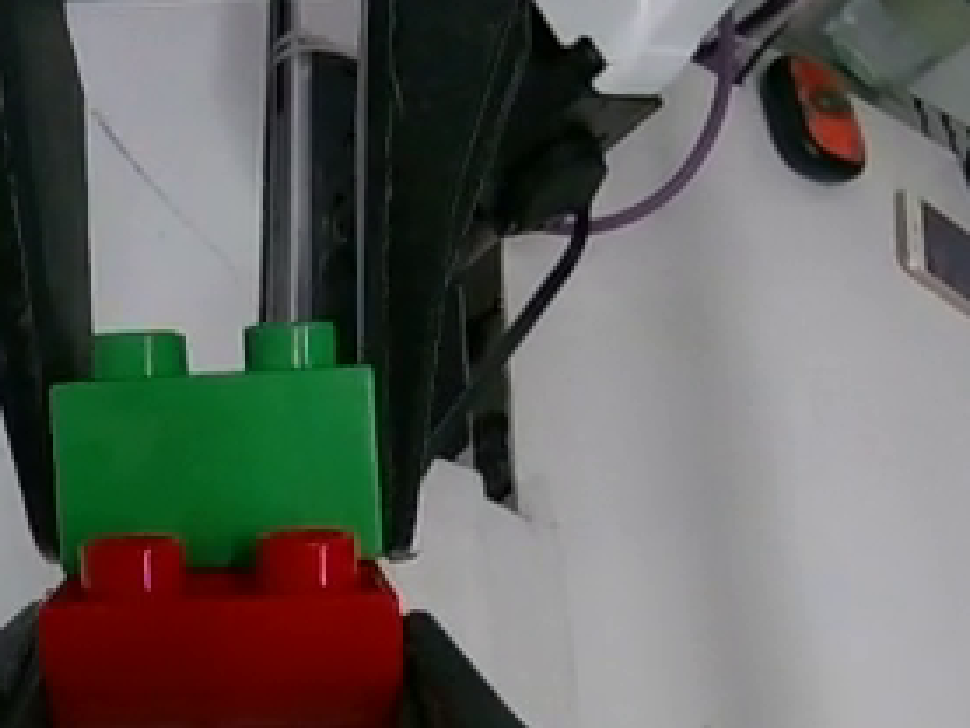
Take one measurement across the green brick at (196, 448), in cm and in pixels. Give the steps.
Actual size ~ 3.1 cm
Endpoints: (57, 456), (372, 439)
Apparent size = sqrt((372 - 57)**2 + (456 - 439)**2) = 315 px
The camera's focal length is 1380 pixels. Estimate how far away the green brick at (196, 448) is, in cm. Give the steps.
Distance from the camera = focal length * actual size / apparent size = 1380 * 3.1 / 315 = 13.6 cm
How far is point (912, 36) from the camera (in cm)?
91.6
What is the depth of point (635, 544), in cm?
61.6
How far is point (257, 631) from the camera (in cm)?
12.6
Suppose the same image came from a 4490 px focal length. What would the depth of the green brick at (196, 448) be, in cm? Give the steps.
Distance from the camera = focal length * actual size / apparent size = 4490 * 3.1 / 315 = 44.2 cm
